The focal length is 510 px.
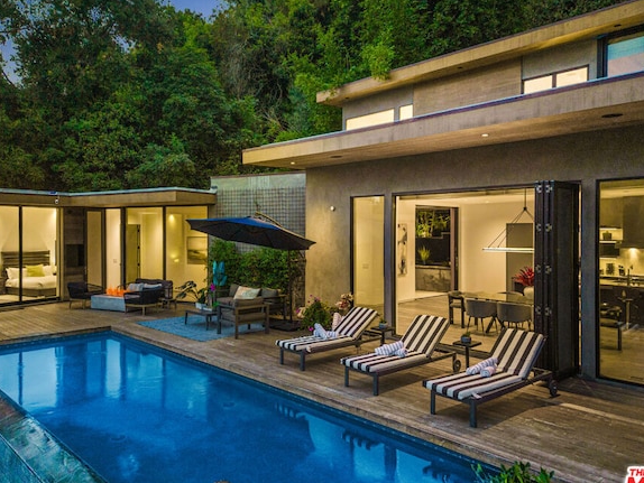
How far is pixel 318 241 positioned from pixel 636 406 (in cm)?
688

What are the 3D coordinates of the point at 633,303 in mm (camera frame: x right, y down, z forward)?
(4416, 875, 7135)

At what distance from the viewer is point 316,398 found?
22.3 ft

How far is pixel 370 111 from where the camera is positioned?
13339 mm

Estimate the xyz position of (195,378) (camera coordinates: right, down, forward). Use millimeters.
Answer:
(-2073, 2250, 8322)

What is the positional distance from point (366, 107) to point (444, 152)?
5.14 meters

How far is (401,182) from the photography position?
31.6 feet

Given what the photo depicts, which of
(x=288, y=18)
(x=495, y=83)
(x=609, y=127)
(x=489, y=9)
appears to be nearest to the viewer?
(x=609, y=127)

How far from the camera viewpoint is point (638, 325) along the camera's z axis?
6983 millimetres

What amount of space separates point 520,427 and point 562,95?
3.89 meters

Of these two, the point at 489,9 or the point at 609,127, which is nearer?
the point at 609,127

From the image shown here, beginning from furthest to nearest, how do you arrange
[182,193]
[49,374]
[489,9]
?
[489,9]
[182,193]
[49,374]

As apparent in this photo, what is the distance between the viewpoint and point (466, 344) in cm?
705

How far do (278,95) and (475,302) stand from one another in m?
22.0

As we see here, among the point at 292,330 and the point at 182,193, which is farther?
the point at 182,193

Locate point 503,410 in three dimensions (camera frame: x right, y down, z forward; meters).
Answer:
(2.18, 2.04, 6.06)

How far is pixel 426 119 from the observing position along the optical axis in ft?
24.4

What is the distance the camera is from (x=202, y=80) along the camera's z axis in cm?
2441

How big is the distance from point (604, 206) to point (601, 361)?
7.22 feet

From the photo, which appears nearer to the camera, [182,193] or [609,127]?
[609,127]

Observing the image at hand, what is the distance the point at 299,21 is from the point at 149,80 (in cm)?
894

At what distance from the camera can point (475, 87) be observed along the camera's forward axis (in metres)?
11.3

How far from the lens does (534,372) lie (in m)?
6.64
